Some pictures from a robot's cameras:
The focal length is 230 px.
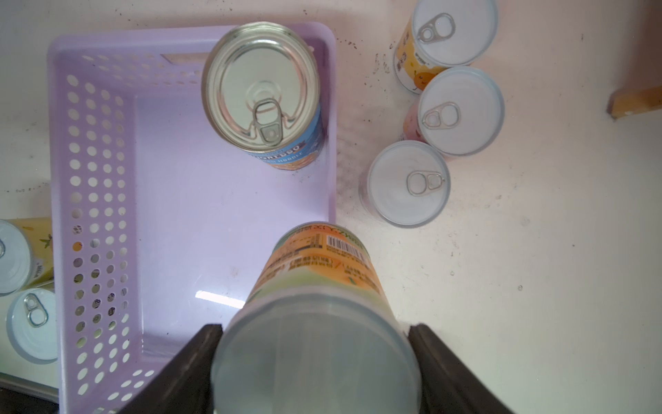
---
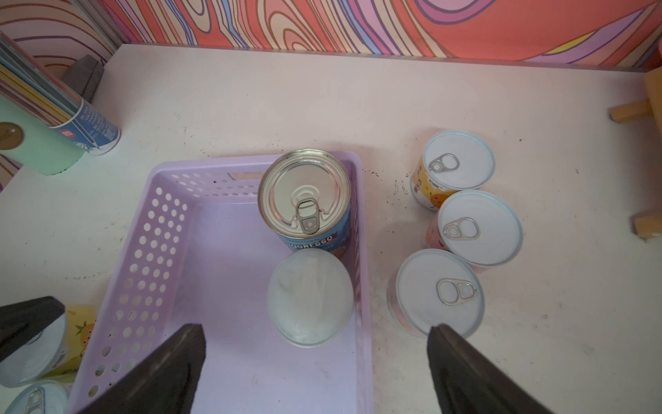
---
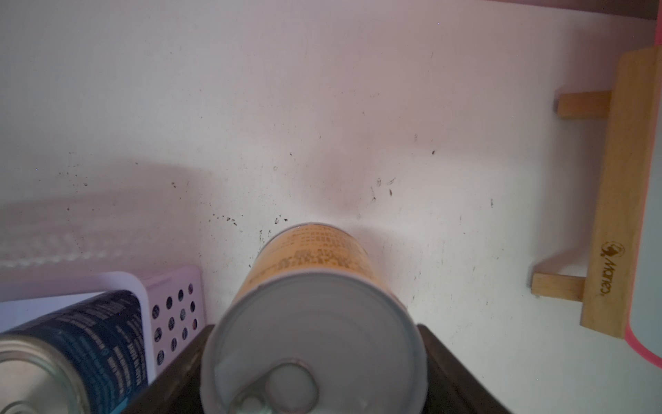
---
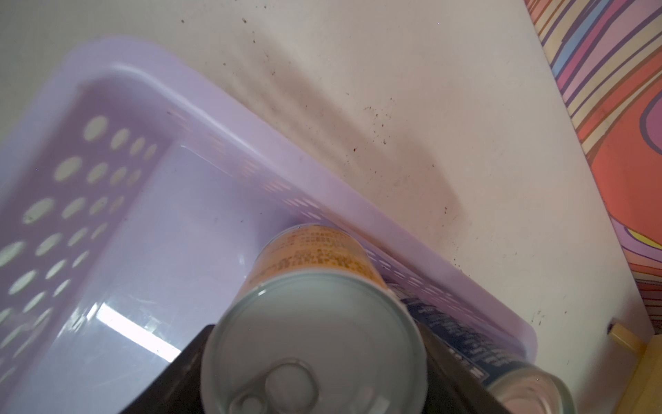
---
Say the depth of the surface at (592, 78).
about 27.6 centimeters
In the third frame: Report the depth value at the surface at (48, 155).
about 23.3 centimeters
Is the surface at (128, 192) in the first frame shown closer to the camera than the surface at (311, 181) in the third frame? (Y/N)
N
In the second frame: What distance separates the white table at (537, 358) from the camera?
about 23.3 centimeters
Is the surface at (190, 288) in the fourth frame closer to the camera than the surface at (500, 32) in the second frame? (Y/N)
Y
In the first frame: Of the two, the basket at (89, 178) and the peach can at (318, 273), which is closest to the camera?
the peach can
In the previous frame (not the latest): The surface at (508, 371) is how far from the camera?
about 22.1 centimeters
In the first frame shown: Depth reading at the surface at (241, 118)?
about 17.2 centimeters
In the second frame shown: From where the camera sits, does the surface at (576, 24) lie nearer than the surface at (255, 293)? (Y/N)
N
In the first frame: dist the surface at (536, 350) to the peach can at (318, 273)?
about 34.3 centimeters
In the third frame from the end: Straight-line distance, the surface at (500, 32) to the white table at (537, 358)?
about 44.5 centimeters
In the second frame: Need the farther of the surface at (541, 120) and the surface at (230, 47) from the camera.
the surface at (230, 47)
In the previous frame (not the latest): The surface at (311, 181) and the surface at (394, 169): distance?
about 8.1 centimeters
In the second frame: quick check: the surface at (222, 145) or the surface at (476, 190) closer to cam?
the surface at (476, 190)
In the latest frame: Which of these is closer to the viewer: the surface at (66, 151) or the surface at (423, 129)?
the surface at (66, 151)
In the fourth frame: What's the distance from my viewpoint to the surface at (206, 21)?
about 14.2 centimeters
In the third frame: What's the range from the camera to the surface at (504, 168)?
about 22.2 centimeters
